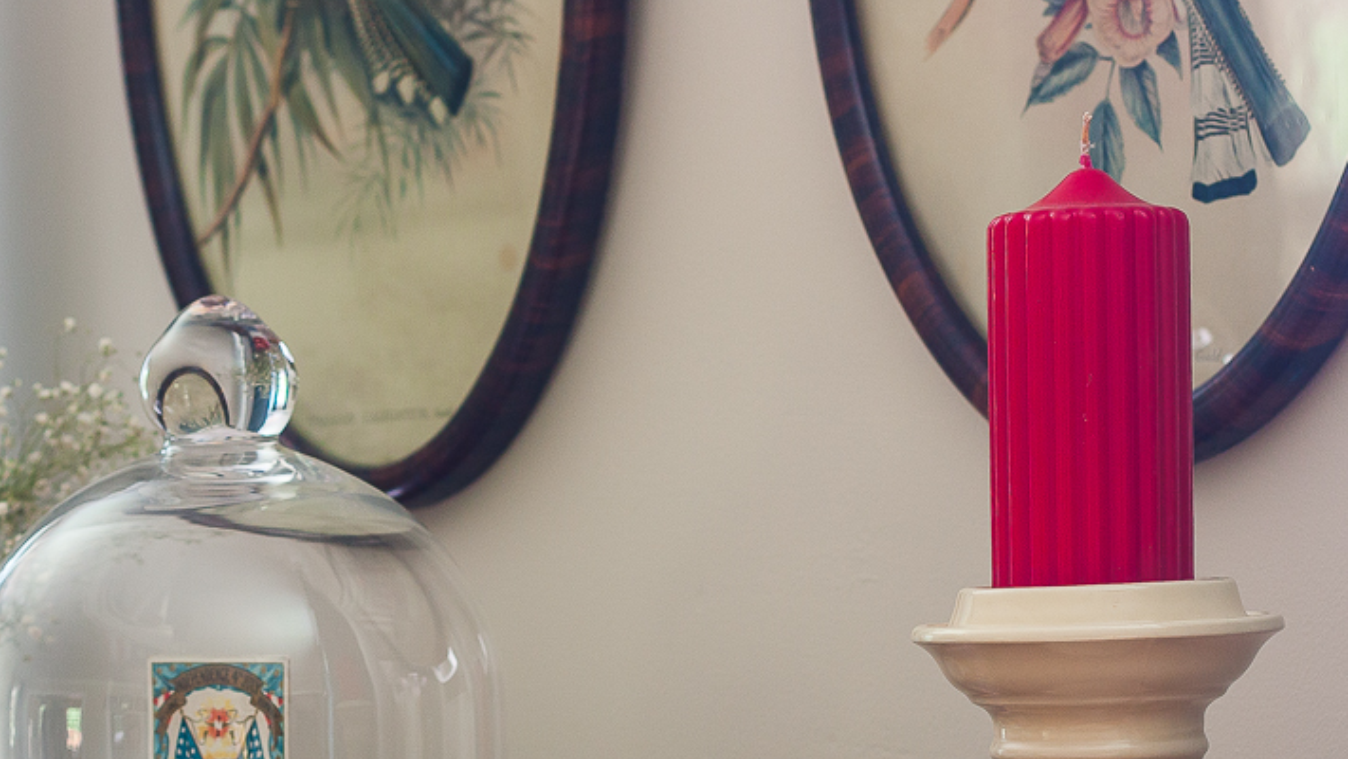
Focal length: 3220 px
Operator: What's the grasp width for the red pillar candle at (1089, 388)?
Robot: For the red pillar candle at (1089, 388), the width is 0.069 m.
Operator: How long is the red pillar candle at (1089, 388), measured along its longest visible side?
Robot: Tip to tip, the red pillar candle at (1089, 388) measures about 0.144 m.
